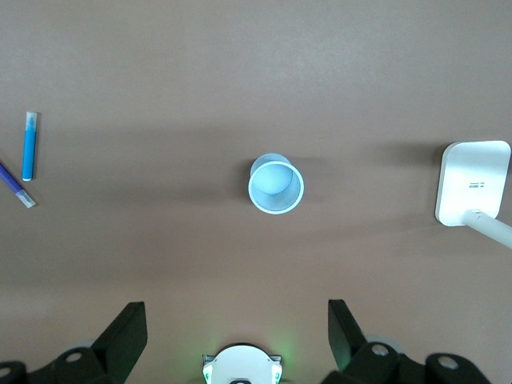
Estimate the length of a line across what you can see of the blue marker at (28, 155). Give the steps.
True size ≈ 13.0 cm
Edge pixels: (27, 181), (32, 112)
Size in pixels = √((32 - 27)² + (181 - 112)²) = 69 px
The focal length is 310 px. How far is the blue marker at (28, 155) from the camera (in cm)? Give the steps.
Distance = focal length × true size / size in pixels = 310 × 13.0 / 69 = 58.4 cm
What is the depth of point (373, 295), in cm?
68.7
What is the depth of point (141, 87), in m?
0.541
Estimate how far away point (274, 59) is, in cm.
52.9
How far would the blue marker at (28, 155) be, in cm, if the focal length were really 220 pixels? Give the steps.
Distance = focal length × true size / size in pixels = 220 × 13.0 / 69 = 41.4 cm
